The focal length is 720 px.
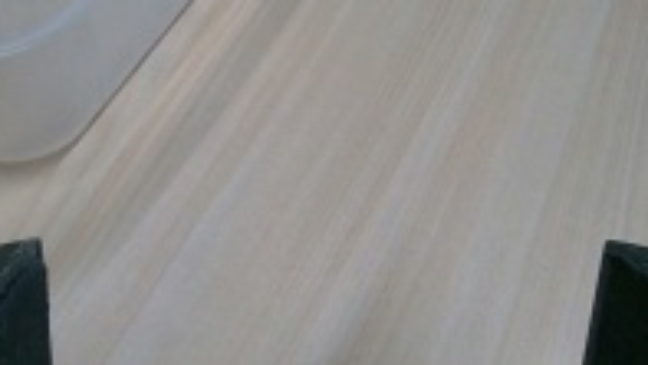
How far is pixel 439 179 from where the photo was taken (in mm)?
207

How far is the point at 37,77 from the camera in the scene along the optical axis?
0.157 m

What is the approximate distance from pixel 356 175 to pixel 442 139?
0.030 meters

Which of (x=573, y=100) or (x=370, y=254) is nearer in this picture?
(x=370, y=254)

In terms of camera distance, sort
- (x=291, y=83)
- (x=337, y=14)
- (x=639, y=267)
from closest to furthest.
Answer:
(x=639, y=267) < (x=291, y=83) < (x=337, y=14)

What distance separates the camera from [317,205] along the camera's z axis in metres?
0.196

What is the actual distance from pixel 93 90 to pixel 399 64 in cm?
9.7

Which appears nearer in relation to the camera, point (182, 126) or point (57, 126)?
point (57, 126)

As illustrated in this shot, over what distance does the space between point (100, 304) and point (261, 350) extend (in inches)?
1.62

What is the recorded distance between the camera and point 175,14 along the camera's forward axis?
0.224m

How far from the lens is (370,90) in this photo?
223 millimetres

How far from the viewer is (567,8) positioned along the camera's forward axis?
258mm

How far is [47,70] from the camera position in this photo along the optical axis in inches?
6.24

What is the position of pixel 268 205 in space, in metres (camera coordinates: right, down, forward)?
(-0.015, 0.006, 0.193)

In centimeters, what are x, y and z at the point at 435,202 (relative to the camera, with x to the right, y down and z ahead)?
(3.0, 0.6, 20.2)

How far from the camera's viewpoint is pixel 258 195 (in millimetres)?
195

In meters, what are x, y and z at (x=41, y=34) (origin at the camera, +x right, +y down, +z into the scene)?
(-0.060, -0.031, 0.149)

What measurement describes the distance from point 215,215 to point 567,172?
10.3 centimetres

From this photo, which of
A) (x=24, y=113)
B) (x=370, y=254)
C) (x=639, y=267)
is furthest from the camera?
(x=370, y=254)

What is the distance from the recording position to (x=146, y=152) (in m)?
0.198

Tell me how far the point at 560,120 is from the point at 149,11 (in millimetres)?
126

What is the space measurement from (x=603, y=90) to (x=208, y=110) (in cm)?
12.4

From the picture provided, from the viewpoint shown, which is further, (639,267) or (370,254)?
(370,254)
